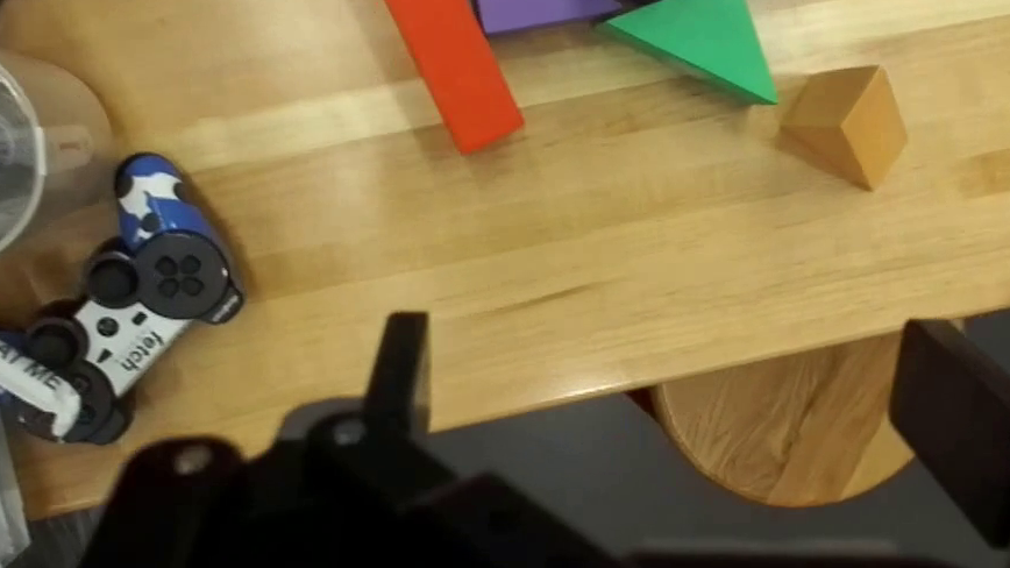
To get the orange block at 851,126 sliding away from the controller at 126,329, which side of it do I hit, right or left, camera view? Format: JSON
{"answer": "left"}
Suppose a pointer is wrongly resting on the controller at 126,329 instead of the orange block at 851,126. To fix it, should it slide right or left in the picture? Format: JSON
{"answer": "right"}
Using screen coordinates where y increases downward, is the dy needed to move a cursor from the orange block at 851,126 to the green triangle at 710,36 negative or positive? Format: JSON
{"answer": "negative"}
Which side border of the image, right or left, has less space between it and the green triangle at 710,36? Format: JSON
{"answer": "right"}
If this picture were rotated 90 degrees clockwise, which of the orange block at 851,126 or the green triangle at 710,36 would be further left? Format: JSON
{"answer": "the orange block"}
